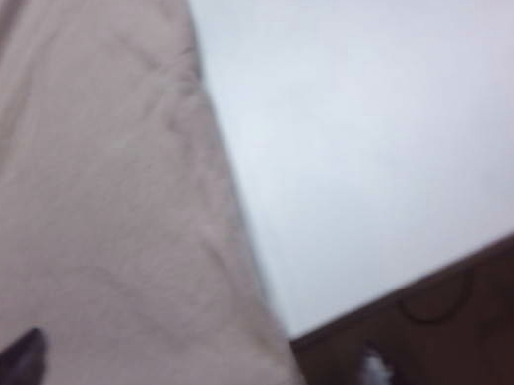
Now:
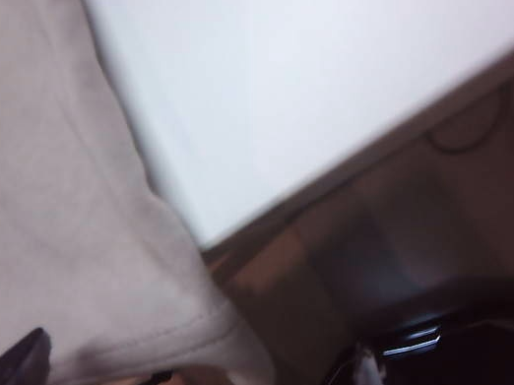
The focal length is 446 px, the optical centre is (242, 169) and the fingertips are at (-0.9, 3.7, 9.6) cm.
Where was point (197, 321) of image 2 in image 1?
[286, 383]
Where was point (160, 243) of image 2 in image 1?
[267, 331]
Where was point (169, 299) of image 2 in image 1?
[265, 369]
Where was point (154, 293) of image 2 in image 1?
[252, 366]
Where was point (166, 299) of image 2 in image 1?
[263, 369]
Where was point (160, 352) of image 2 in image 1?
out of view
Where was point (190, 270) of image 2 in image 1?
[285, 350]
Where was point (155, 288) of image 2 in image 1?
[253, 362]
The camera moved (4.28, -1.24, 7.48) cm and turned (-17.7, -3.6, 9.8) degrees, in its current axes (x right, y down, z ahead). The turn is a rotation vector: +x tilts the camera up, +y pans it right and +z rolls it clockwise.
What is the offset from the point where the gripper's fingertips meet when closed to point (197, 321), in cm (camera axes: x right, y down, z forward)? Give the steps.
In image 1: (286, 383)
Lens distortion: small
Corrected for the turn = (286, 383) rotated by (17.7, 3.6, -9.8) degrees = (331, 221)
Parallax in x = 331 - 197 = 134 px
Pixels from centre = 331 - 242 = 89 px
Depth = (focal length * move right - pixels from centre * move ahead) / parallax = (446 * 4.28 - 89 * 7.48) / 134 = (1908.88 - 665.72) / 134 = 1243.16 / 134 = 9.3 cm
Right of the camera = (x - centre x) * depth / focal length = (197 - 242) * 9.3 / 446 = -0.9 cm
Down from the camera = (y - centre y) * depth / focal length = (321 - 169) * 9.3 / 446 = 3.2 cm
Offset = (right, down, depth) - fingertips = (-0.9, 3.2, 9.3) - (-0.9, 3.7, 9.6) = (0.0, -0.5, -0.3) cm
If I closed now, would that point be between the fingertips? yes
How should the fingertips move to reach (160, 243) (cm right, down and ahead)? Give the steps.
In image 1: (267, 331)
Lens distortion: small
Corrected for the turn = (267, 331) rotated by (17.7, 3.6, -9.8) degrees = (308, 179)
Parallax in x = 308 - 160 = 148 px
Pixels from centre = 308 - 242 = 66 px
Depth = (focal length * move right - pixels from centre * move ahead) / parallax = (446 * 4.28 - 66 * 7.48) / 148 = (1908.88 - 493.68) / 148 = 1415.2 / 148 = 9.6 cm
Right of the camera = (x - centre x) * depth / focal length = (160 - 242) * 9.6 / 446 = -1.8 cm
Down from the camera = (y - centre y) * depth / focal length = (243 - 169) * 9.6 / 446 = 1.6 cm
Offset = (right, down, depth) - fingertips = (-1.8, 1.6, 9.6) - (-0.9, 3.7, 9.6) = (-0.9, -2.1, 0.0) cm
If I closed now, would that point be between the fingertips? no
